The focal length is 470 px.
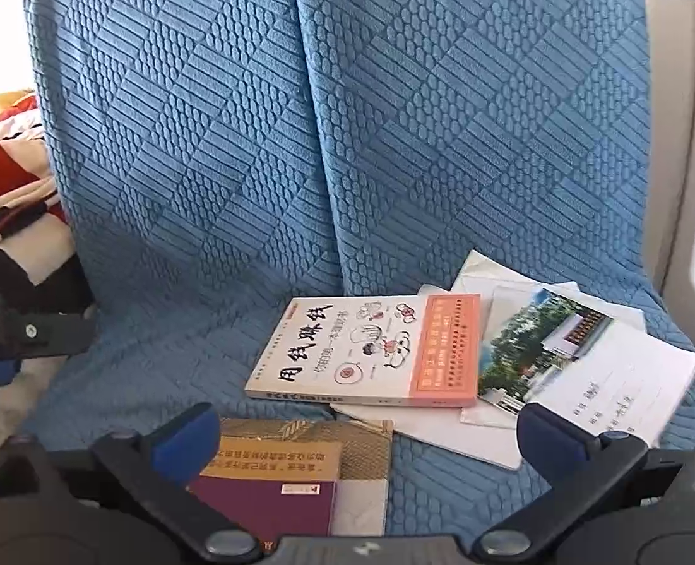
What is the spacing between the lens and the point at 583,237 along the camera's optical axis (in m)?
0.459

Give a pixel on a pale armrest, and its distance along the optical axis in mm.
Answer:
[678, 158], 442 mm

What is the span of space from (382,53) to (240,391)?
341mm

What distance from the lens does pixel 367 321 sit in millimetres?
456

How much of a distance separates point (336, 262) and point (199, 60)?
0.257 m

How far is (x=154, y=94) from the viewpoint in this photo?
44.2 centimetres

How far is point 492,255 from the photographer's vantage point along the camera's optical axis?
0.495 meters

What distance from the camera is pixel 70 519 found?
5.4cm

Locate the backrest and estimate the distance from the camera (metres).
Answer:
(331, 95), 0.410 metres

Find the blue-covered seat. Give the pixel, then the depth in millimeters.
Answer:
(173, 360), 476 millimeters

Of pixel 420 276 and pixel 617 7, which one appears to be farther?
pixel 420 276

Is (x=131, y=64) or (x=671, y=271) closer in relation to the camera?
(x=131, y=64)

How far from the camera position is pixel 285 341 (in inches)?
17.87

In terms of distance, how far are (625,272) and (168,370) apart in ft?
1.640

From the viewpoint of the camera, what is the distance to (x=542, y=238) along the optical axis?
1.569 ft

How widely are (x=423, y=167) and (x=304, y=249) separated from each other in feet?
0.488

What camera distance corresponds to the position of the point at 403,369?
0.388 metres

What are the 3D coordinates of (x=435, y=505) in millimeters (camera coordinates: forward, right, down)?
(288, 58, 151)

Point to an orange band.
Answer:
(446,350)

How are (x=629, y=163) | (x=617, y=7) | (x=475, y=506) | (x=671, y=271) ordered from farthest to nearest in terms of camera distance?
(x=671, y=271), (x=629, y=163), (x=617, y=7), (x=475, y=506)

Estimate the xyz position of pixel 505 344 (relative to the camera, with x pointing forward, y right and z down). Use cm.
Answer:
(40.2, 14.2, 5.5)

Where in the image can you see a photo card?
[542, 348]
